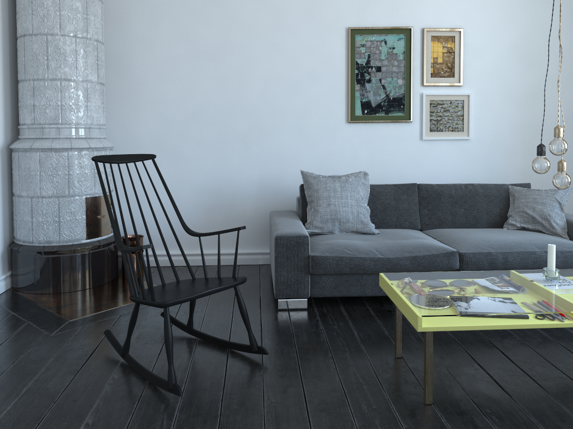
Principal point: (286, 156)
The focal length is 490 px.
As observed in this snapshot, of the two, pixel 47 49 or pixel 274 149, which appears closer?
pixel 47 49

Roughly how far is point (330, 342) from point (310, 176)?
4.53 feet

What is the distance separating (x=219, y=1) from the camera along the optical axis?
4133 millimetres

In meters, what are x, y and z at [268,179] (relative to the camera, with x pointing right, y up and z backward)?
(-0.16, -0.20, -4.22)

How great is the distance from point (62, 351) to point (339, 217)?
1917mm

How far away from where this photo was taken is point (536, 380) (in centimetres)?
221

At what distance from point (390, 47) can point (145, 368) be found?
10.4 feet

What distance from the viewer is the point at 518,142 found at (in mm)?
4346

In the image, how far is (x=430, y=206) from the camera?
3.90 m

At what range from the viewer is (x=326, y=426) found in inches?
73.6

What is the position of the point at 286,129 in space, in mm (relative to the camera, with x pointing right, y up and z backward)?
(-2, 223, -4213)

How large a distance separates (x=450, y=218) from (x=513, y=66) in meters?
1.52

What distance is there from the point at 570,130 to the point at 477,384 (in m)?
3.02

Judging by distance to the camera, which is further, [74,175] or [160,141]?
[160,141]

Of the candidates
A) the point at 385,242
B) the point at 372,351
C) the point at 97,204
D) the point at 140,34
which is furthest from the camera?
the point at 140,34

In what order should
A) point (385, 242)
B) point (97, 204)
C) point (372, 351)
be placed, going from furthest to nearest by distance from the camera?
point (97, 204) → point (385, 242) → point (372, 351)

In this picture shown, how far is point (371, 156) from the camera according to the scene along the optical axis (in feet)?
14.0

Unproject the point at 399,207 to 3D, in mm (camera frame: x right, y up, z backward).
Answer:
(885, -406, -3867)

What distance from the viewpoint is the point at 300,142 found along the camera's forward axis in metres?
4.22

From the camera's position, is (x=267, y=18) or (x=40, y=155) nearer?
(x=40, y=155)

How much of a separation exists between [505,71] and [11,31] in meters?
4.02

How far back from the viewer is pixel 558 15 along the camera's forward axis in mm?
4322

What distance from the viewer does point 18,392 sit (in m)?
2.13
